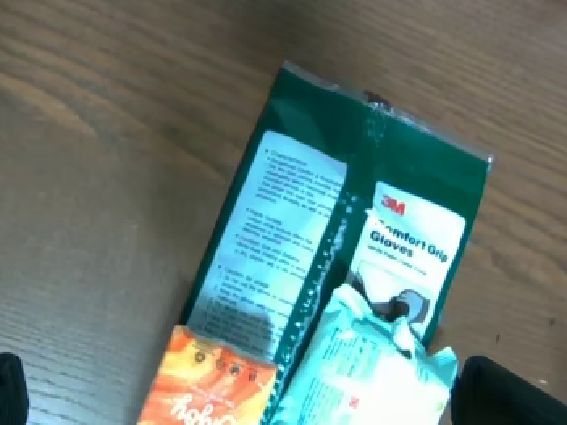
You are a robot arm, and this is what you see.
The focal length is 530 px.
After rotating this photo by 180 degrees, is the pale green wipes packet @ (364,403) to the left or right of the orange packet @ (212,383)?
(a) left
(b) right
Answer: a
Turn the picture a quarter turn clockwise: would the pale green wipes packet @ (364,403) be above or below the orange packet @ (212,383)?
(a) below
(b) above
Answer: a
